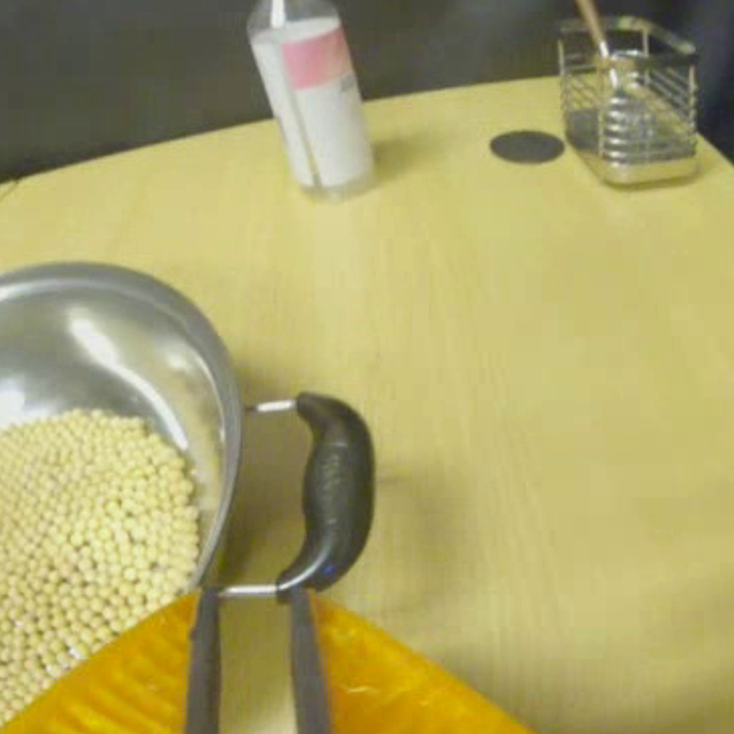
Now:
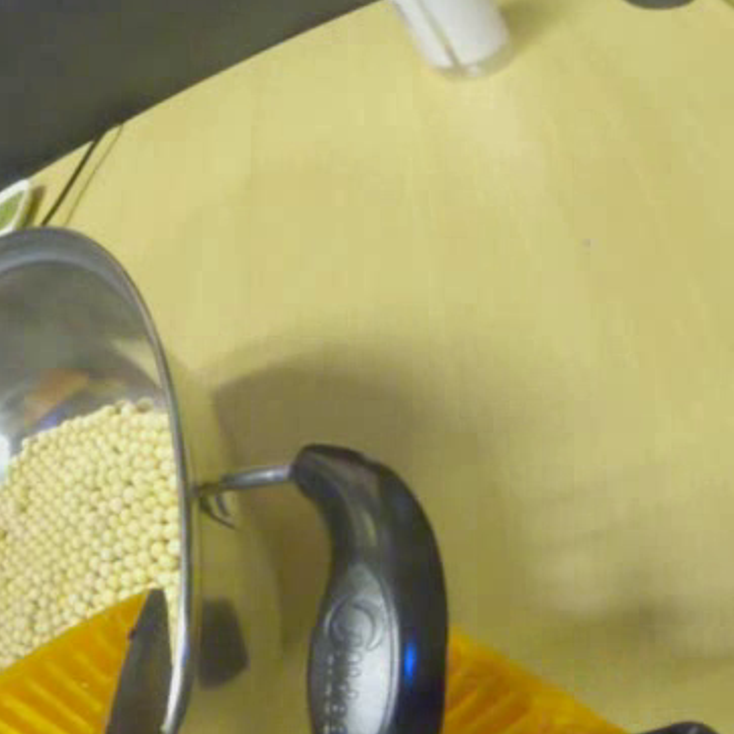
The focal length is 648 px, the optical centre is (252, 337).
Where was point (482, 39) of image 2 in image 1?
[346, 165]
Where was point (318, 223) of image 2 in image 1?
hidden
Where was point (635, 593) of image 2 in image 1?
hidden
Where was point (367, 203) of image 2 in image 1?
[196, 288]
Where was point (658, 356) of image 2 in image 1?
[412, 456]
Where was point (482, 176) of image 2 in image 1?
[303, 282]
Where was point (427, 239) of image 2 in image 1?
[236, 328]
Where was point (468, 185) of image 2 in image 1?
[288, 287]
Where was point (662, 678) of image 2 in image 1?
out of view
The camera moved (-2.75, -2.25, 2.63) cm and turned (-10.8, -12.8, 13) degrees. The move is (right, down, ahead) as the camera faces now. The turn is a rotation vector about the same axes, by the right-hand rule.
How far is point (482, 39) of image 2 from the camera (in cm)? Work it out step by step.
Match in image 1: (346, 165)
Lens distortion: too large to triangulate
Depth ≈ 33.2 cm
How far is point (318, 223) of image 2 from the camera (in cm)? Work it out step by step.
Match in image 1: hidden, so can't triangulate
Depth ≈ 37.0 cm
